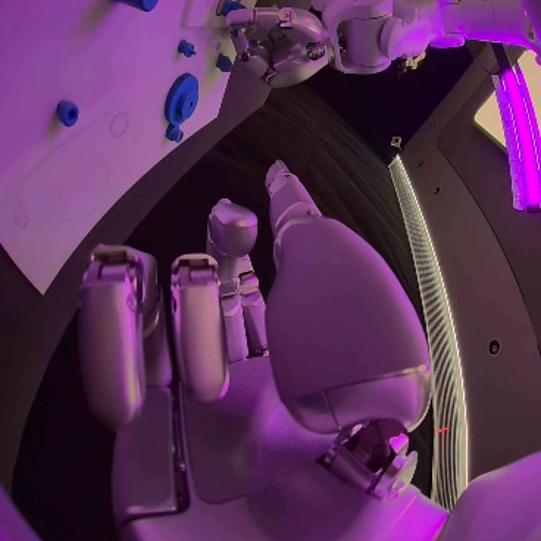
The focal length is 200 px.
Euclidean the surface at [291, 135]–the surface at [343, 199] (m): 0.51
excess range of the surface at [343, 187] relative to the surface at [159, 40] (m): 1.23
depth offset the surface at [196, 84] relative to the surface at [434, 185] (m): -1.32
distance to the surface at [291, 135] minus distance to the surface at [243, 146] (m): 0.34
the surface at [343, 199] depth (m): 1.28
